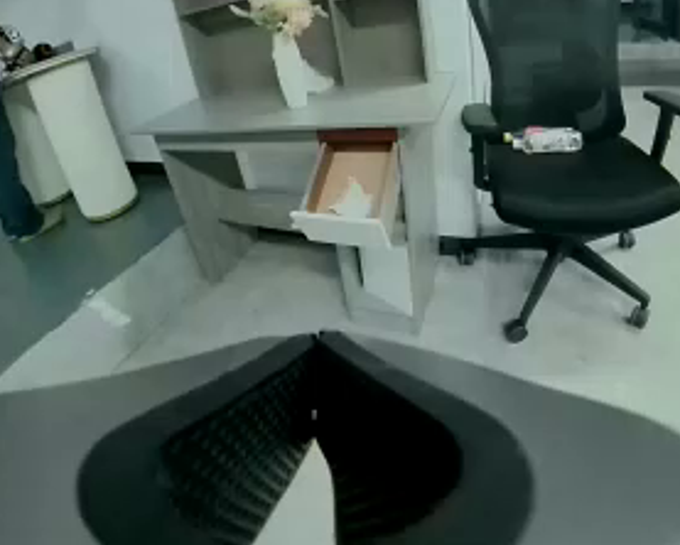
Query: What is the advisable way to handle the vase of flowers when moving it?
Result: Grip it gently and keep it upright.
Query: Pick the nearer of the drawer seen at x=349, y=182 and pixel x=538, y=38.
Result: The drawer seen at x=349, y=182
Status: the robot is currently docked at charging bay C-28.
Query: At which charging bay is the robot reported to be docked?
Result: Charging bay C-28.
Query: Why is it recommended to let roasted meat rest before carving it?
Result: Resting allows the juices to redistribute, so the meat remains moist when it is carved.
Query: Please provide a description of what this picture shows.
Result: The picture shows a grey desk with an open drawer and a white vase of flowers, next to a black office chair with a bottle on its seat, viewed from above a dark gripper.
